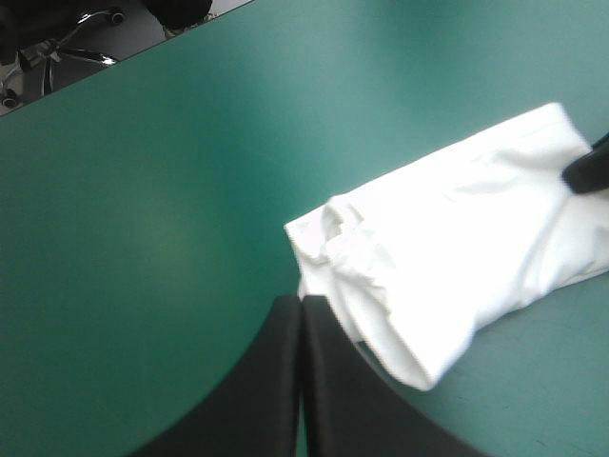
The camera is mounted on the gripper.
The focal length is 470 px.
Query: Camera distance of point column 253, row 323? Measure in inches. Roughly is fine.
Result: about 17 in
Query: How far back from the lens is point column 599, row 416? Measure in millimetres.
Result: about 353 mm
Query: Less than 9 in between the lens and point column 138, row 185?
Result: no
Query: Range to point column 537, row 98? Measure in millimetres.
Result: about 454 mm
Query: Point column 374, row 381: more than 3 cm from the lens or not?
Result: yes
